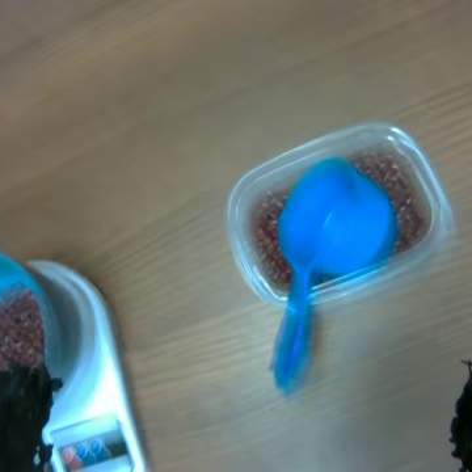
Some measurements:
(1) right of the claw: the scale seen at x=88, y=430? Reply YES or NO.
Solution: NO
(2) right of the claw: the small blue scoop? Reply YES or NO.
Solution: YES
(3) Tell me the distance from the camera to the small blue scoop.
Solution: Measured from the camera, the small blue scoop is 0.298 m away.
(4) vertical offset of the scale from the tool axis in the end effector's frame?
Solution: In the wrist view, the vertical jog that puts the tool tip in line with the scale is 0.246 m down.
